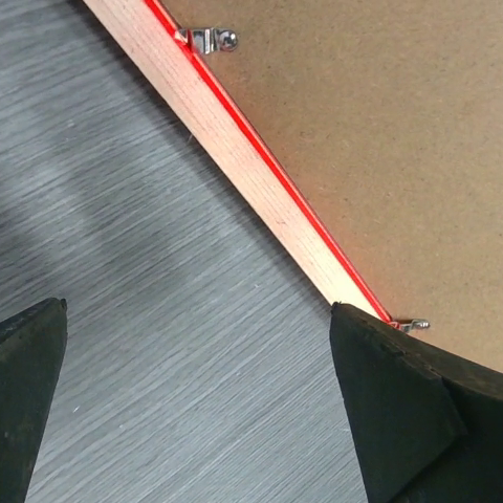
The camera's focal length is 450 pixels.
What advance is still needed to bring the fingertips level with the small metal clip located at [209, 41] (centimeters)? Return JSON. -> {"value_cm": 7.6}
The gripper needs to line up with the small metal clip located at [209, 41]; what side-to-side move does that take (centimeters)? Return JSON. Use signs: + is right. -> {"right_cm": 0.4}
